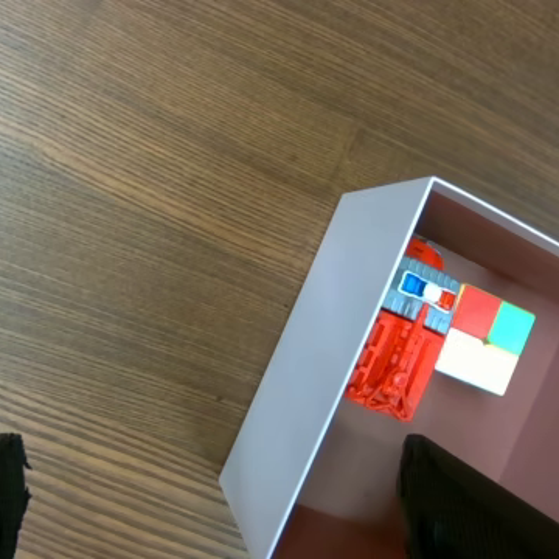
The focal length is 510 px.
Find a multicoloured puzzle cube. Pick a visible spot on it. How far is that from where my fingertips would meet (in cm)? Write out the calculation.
Where the fingertips would meet: pixel (210, 459), depth ≈ 9.5 cm
Multicoloured puzzle cube: pixel (491, 325), depth ≈ 27.1 cm
Ahead = object depth - fingertip depth = 27.1 - 9.5 = 17.6 cm
Right of the fingertips ≈ 15.0 cm
Down from the fingertips ≈ -1.0 cm
Straight-line distance = √(ahead² + right² + down²) = √(17.6² + 15.0² + (-1.0)²) = 23.1 cm
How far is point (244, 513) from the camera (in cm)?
24.5
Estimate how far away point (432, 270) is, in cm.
24.8
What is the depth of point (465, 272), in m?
0.32
